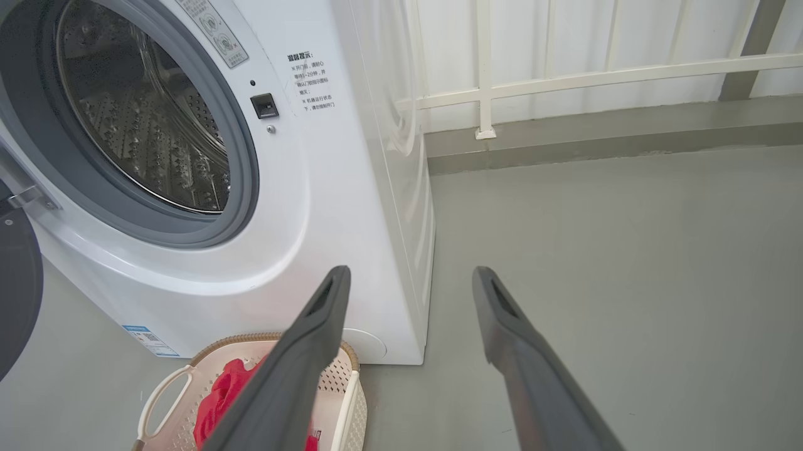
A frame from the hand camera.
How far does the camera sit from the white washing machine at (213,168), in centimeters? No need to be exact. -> The white washing machine at (213,168) sits about 66 centimeters away.
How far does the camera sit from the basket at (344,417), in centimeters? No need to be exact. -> The basket at (344,417) sits about 35 centimeters away.
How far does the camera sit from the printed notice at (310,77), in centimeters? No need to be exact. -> The printed notice at (310,77) sits about 27 centimeters away.
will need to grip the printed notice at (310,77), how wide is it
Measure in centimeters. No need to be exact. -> I'd put it at 3 centimeters.
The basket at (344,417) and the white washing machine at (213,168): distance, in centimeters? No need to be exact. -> Estimated: 58 centimeters.
